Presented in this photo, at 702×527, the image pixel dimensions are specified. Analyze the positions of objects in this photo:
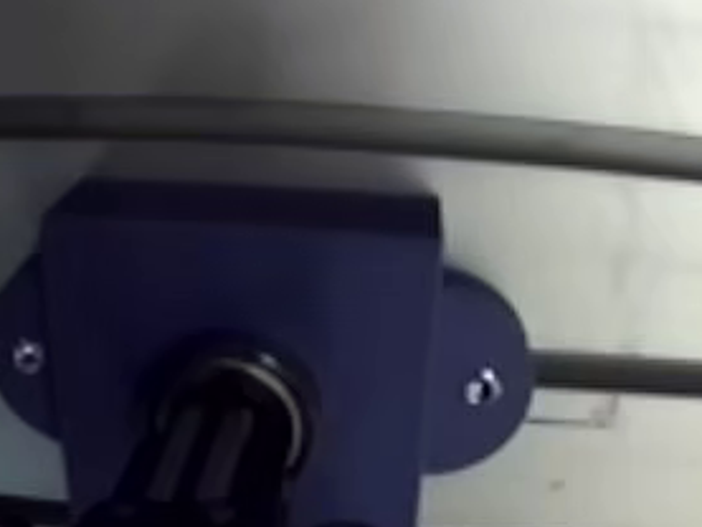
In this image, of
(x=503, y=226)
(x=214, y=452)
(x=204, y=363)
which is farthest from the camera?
(x=503, y=226)

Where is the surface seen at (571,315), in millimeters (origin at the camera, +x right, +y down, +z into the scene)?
(47, 11, 202)

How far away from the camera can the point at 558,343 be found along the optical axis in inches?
8.05

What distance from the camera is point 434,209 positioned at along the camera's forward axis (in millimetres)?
187

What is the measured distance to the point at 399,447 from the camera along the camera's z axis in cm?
18.7

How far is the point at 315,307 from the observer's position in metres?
0.178

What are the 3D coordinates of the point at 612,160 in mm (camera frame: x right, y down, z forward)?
(54, -22, 195)

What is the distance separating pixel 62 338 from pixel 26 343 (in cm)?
2.4

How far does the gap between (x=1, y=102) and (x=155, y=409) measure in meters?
0.075

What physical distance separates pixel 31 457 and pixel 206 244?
0.086 m

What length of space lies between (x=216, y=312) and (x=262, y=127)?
4.1 cm

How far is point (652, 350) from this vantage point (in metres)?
0.204

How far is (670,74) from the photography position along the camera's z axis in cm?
18.3

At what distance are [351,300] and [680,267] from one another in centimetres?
7.2

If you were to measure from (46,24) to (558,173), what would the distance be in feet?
0.353

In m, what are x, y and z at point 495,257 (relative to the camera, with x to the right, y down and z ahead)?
(0.030, -0.001, 0.199)

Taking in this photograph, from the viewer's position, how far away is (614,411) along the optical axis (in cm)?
21.0

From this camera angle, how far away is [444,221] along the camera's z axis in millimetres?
197

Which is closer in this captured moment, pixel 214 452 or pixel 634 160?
pixel 214 452

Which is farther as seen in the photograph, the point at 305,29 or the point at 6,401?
the point at 6,401

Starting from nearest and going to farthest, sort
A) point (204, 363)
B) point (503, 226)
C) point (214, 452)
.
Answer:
point (214, 452)
point (204, 363)
point (503, 226)

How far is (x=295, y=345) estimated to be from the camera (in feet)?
0.591

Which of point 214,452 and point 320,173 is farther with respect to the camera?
point 320,173
